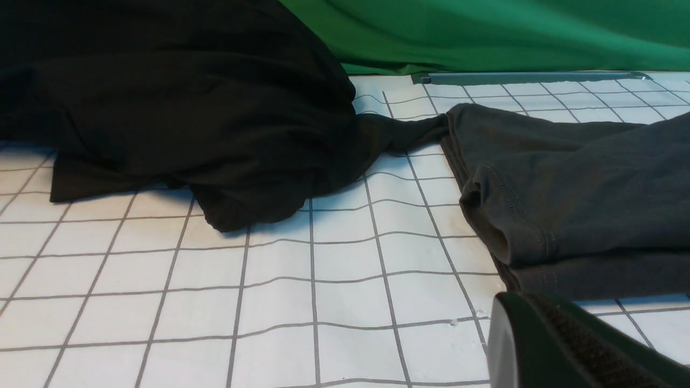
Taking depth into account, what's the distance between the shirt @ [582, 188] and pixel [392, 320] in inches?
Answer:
6.5 inches
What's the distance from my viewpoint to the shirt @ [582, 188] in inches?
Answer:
13.3 inches
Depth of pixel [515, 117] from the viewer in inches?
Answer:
18.7 inches
